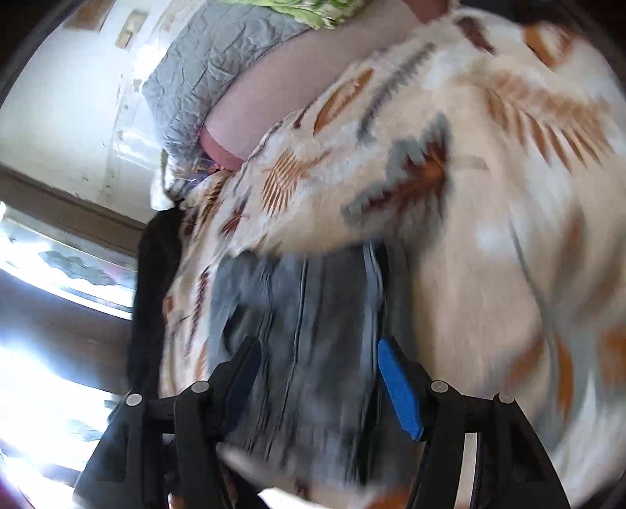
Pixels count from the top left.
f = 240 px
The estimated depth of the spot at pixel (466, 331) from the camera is 5 in.
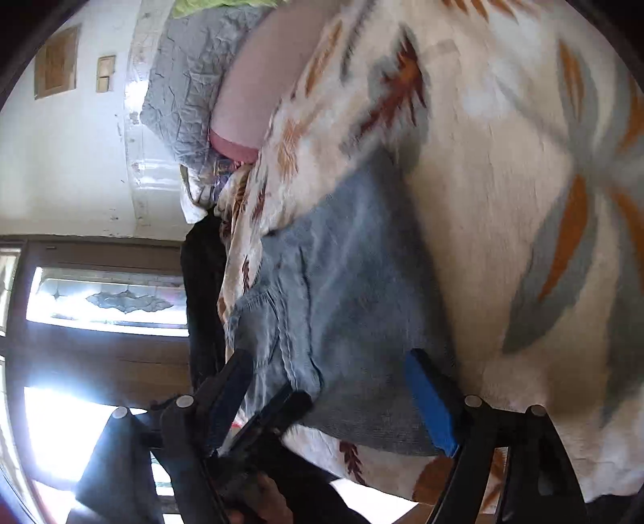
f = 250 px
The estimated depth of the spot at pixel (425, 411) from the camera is 3 in.
